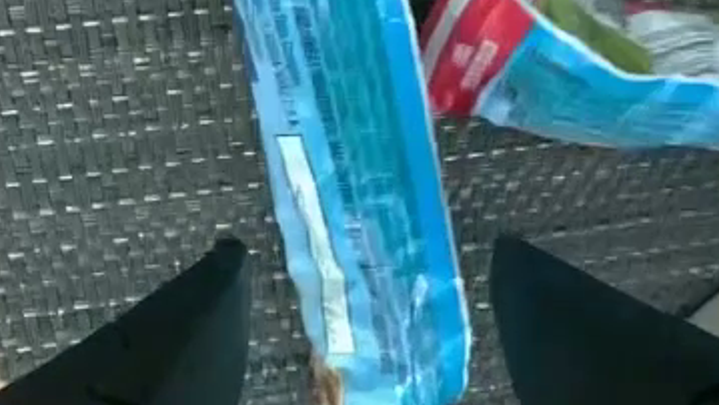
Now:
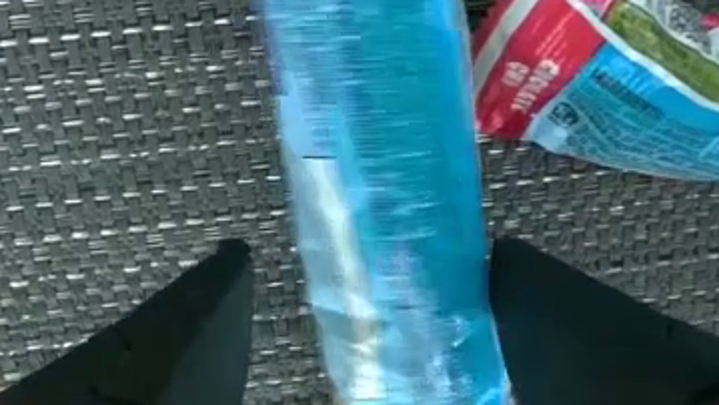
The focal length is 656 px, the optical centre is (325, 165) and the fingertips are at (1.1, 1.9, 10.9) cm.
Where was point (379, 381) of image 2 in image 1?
[349, 337]
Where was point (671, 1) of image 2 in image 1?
out of view
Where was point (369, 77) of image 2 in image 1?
[331, 64]
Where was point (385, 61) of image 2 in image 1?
[345, 49]
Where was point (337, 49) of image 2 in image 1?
[302, 39]
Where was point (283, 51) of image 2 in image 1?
[255, 42]
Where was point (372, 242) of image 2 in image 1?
[339, 209]
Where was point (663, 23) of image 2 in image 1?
[587, 7]
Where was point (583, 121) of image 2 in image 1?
[522, 95]
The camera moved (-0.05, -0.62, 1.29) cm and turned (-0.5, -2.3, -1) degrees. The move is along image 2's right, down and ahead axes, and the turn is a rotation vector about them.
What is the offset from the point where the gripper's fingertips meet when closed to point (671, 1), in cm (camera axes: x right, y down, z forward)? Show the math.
Match in image 1: out of view, so can't triangulate
Depth ≈ 10.0 cm
Right of the camera = (x − centre x) × depth ÷ focal length = (671 − 325) × 10.0 ÷ 656 = 5.3 cm
Down from the camera = (y − centre y) × depth ÷ focal length = (1 − 165) × 10.0 ÷ 656 = -2.5 cm
From the fingertips = (right, down, depth) − fingertips = (5.3, -2.5, 10.0) − (1.1, 1.9, 10.9) = (4.2, -4.4, -0.9) cm
Between the fingers? no
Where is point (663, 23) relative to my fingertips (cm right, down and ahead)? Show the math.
Match in image 1: (587, 7)
Lens distortion: small
Without the rotation = (587, 7) rotated by (0.5, 2.3, 1) degrees = (621, 3)
Shift in x = 621 − 663 = -42 px
Pixels from centre = 621 − 325 = 296 px
Depth = (focal length × move right − pixels from centre × move ahead) ÷ shift = (656 × (-0.05) − 296 × 1.29) ÷ (-42) = (-32.8 − 381.84) ÷ (-42) = -414.64 ÷ (-42) = 9.9 cm
Right of the camera = (x − centre x) × depth ÷ focal length = (663 − 325) × 9.9 ÷ 656 = 5.1 cm
Down from the camera = (y − centre y) × depth ÷ focal length = (23 − 165) × 9.9 ÷ 656 = -2.1 cm
From the fingertips = (right, down, depth) − fingertips = (5.1, -2.1, 9.9) − (1.1, 1.9, 10.9) = (4.0, -4.0, -1.0) cm
Between the fingers? no
